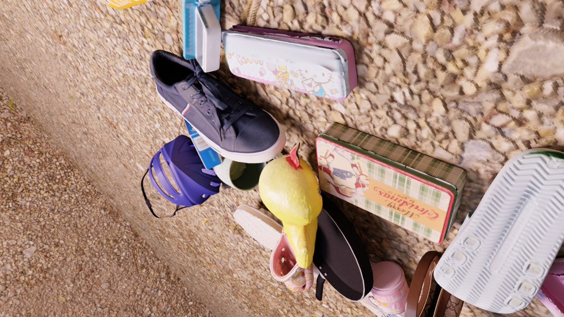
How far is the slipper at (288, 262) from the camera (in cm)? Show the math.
Edge pixels: (274, 248), (309, 289)
Actual size across the view: about 11.1 cm
Size in the image = sqrt((309 - 274)^2 + (289 - 248)^2) = 54 px
Focal length: about 400 px
Depth = focal length * actual size / size in the image = 400 * 11.1 / 54 = 82.2 cm
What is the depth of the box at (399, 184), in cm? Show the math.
Edge pixels: (316, 155), (458, 207)
Actual size across the view: about 21.3 cm
Size in the image = sqrt((458 - 316)^2 + (207 - 155)^2) = 151 px
Depth = focal length * actual size / size in the image = 400 * 21.3 / 151 = 56.4 cm
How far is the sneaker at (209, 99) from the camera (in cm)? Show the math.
Edge pixels: (150, 58), (282, 150)
Actual size across the view: about 26.6 cm
Size in the image = sqrt((282 - 150)^2 + (150 - 58)^2) = 161 px
Depth = focal length * actual size / size in the image = 400 * 26.6 / 161 = 66.1 cm
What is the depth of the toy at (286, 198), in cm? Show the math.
Edge pixels: (263, 168), (312, 261)
Actual size across the view: about 16.9 cm
Size in the image = sqrt((312 - 263)^2 + (261 - 168)^2) = 105 px
Depth = focal length * actual size / size in the image = 400 * 16.9 / 105 = 64.4 cm
